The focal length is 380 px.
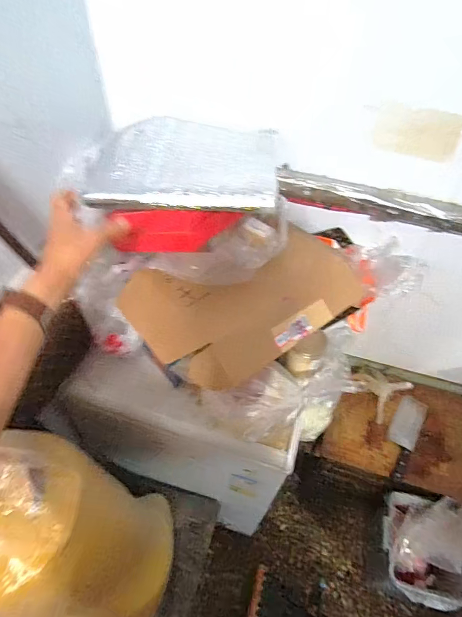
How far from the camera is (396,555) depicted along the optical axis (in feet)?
3.69

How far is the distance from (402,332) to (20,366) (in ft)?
3.38

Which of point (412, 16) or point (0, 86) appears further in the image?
point (412, 16)

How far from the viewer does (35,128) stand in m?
0.75

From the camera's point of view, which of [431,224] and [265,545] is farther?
[265,545]

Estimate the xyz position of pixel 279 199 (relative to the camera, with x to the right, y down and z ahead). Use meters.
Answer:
(0.102, -0.228, 0.787)

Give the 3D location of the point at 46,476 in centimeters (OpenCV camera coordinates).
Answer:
(-29.3, 26.7, 59.8)

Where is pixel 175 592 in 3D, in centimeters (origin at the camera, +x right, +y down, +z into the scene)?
(-14.4, 73.4, 97.1)

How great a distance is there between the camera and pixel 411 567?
1.12 metres

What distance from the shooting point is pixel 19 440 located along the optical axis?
0.60 metres

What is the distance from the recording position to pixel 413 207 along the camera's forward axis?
79.9 cm

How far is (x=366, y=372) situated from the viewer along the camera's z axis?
1208mm

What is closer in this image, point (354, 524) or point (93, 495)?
point (93, 495)

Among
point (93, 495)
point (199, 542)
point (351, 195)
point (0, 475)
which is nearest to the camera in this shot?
point (0, 475)

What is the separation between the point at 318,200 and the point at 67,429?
86.7cm

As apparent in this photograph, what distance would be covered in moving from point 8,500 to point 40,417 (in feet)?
0.81

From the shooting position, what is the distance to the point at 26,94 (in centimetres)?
72.2

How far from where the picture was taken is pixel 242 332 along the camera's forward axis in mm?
684

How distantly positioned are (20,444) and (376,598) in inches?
52.25

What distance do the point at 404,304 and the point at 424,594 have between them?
824mm

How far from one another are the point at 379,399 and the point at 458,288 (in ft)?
1.36

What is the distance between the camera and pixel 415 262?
91.1 cm

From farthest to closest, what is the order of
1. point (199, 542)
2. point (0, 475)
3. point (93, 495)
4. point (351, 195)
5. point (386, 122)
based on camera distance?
point (199, 542) > point (386, 122) > point (351, 195) > point (93, 495) > point (0, 475)
